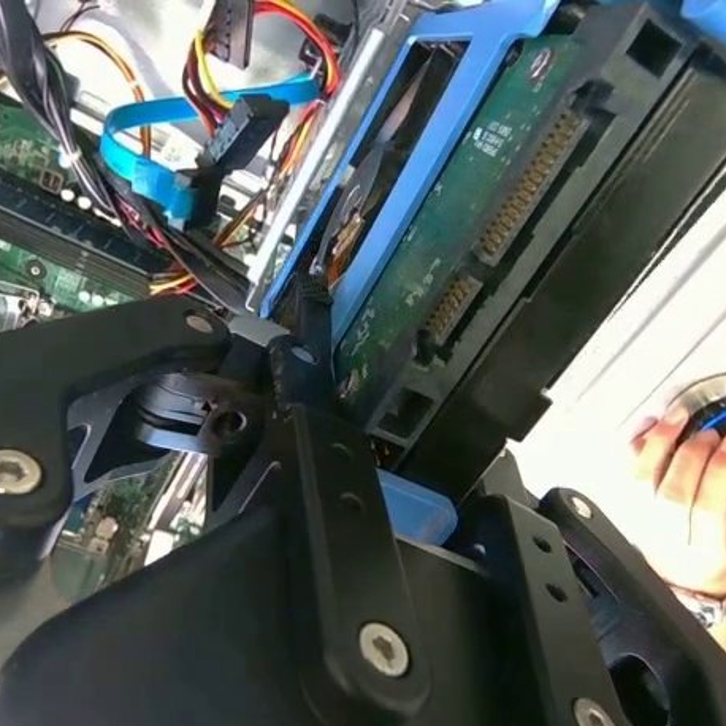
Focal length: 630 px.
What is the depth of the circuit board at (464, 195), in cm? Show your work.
Physical size ≈ 6.9 cm
Opposite edges: (347, 396), (558, 36)
Apparent size = √((558 - 347)² + (396 - 36)²) = 417 px
Distance = focal length · physical size / apparent size = 630 · 6.9 / 417 = 10.4 cm
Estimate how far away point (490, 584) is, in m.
0.09
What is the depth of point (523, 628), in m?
0.08
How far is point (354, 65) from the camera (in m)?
0.18
